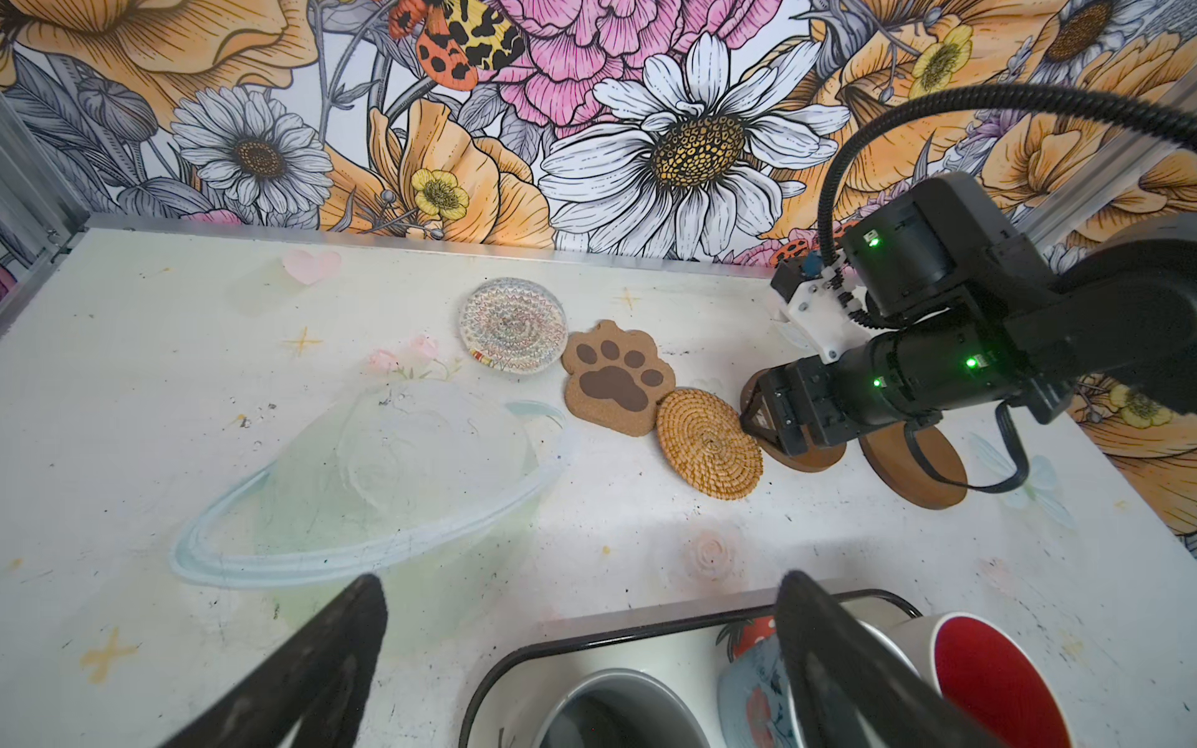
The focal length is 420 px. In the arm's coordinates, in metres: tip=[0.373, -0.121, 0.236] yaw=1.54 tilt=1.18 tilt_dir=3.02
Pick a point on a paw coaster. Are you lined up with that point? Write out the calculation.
Paw coaster: at (621, 380)
Spot straight below the gripper: (506, 690)
Gap right in the picture: about 0.087 m
Gap up in the picture: about 0.232 m
Picture right, in the arm's axes = (cos(yaw), sin(yaw)) = (cos(1.54), sin(1.54)) = (0.031, 1.000)
Picture up, in the arm's axes = (-sin(yaw), cos(yaw)) = (-1.000, 0.031)
Move = gap right * picture right + gap up * picture up = 0.087 * (0.031, 1.000) + 0.232 * (-1.000, 0.031) = (-0.229, 0.094) m
New position = tip + move = (0.373, -0.121) + (-0.229, 0.094) = (0.144, -0.027) m
Distance to move = sqrt((-0.229)^2 + 0.094^2) = 0.248 m
Lined up (within 0.02 m)? 0.248 >= 0.02, so no
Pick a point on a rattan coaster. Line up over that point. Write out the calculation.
Rattan coaster: at (712, 453)
Spot straight below the gripper: (506, 690)
Gap right in the picture: about 0.169 m
Gap up in the picture: about 0.164 m
Picture right, in the arm's axes = (cos(yaw), sin(yaw)) = (cos(1.54), sin(1.54)) = (0.031, 1.000)
Picture up, in the arm's axes = (-sin(yaw), cos(yaw)) = (-1.000, 0.031)
Move = gap right * picture right + gap up * picture up = 0.169 * (0.031, 1.000) + 0.164 * (-1.000, 0.031) = (-0.159, 0.174) m
New position = tip + move = (0.373, -0.121) + (-0.159, 0.174) = (0.214, 0.053) m
Distance to move = sqrt((-0.159)^2 + 0.174^2) = 0.236 m
Lined up before the move (within 0.02 m)? 0.236 >= 0.02, so no
